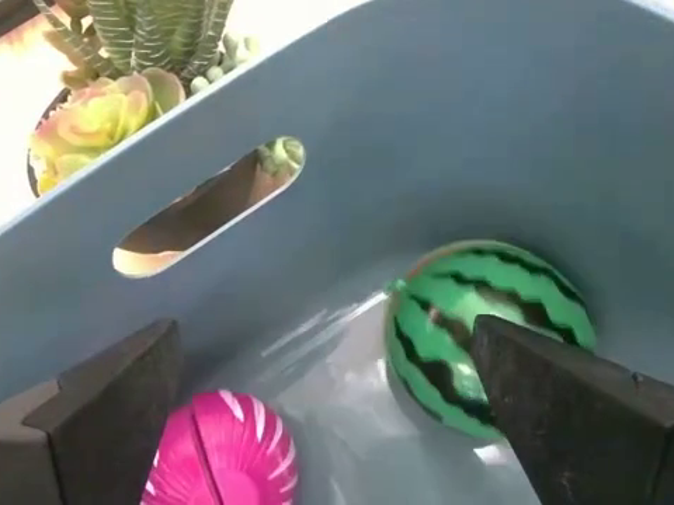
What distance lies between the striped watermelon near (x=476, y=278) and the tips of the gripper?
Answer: 6.0 cm from the fingertips.
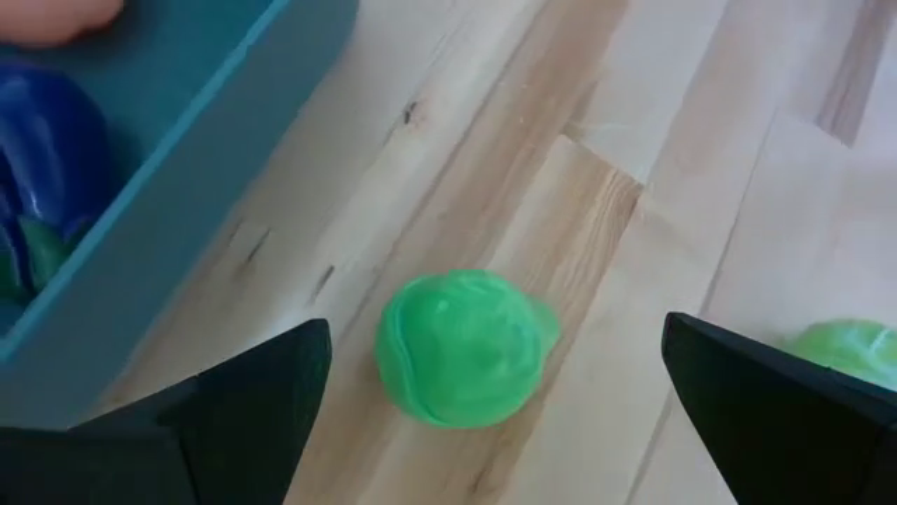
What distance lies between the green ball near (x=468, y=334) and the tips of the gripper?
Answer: 2.7 cm from the fingertips.
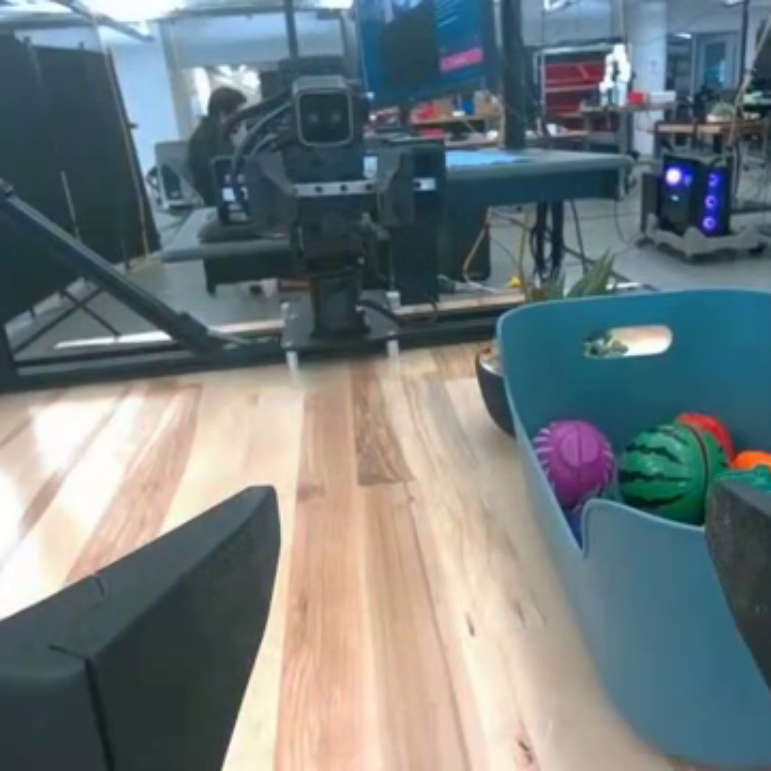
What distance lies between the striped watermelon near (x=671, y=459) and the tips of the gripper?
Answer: 30.1 cm from the fingertips.
